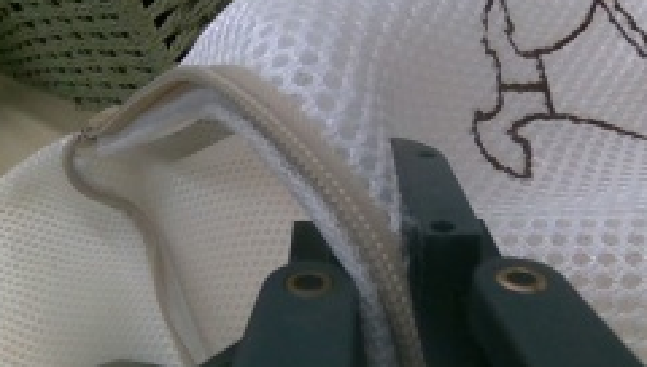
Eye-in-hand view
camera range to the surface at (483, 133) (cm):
17.5
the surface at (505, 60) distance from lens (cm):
18.2
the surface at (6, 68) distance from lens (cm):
43.6
